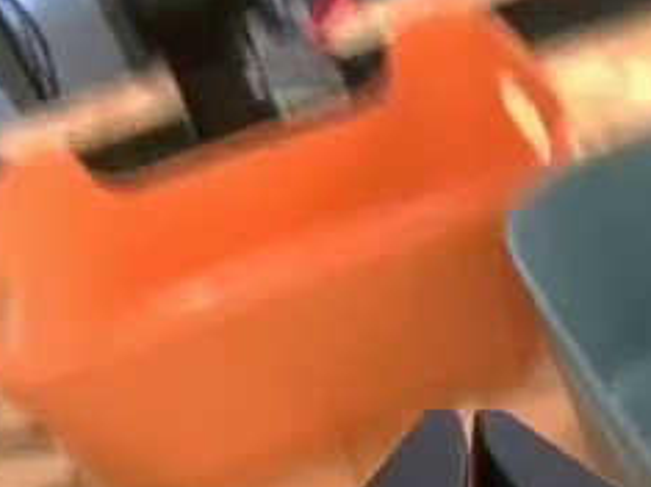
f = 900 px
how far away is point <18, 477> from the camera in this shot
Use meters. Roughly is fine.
0.47 meters.
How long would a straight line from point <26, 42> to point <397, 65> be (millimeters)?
1345 millimeters.
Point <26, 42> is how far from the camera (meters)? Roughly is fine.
1.69 meters.
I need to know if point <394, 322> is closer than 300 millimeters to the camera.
Nope.
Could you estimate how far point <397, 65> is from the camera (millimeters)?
498 millimeters.
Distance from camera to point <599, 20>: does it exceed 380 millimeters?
Yep.
